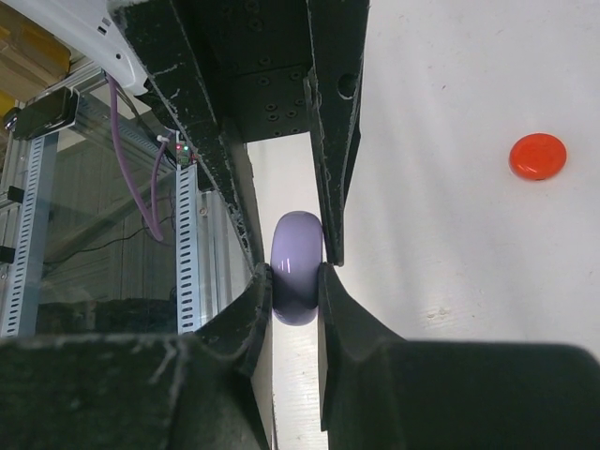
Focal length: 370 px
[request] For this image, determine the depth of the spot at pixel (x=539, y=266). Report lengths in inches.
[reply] It's 13.7 in away.
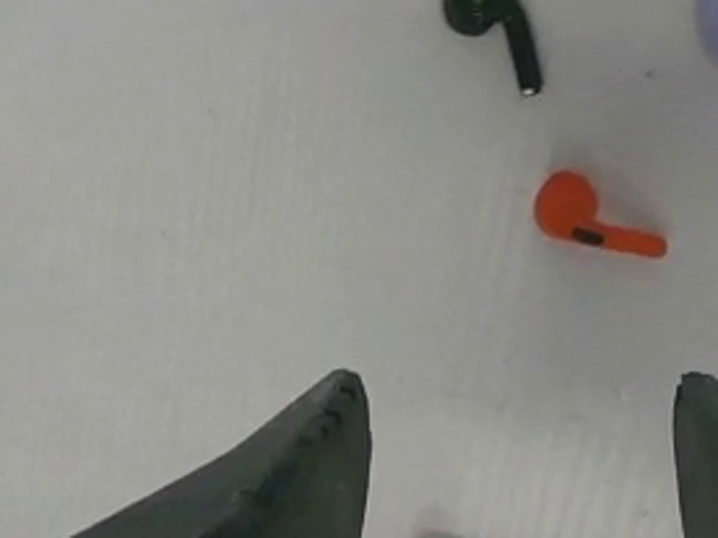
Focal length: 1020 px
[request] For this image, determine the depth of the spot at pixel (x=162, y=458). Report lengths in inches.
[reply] It's 11.4 in away.
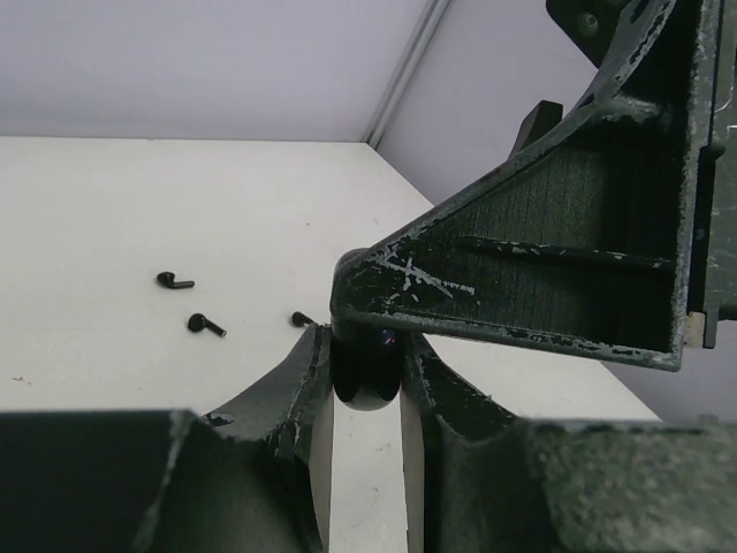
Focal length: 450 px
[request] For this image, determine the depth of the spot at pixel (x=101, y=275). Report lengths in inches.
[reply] It's 15.2 in away.
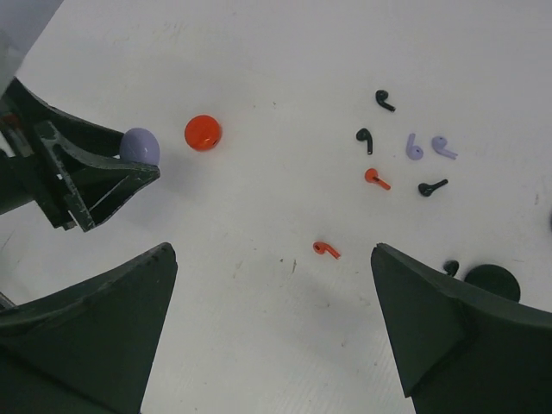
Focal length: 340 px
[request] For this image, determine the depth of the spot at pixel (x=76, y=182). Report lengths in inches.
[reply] It's 10.1 in away.
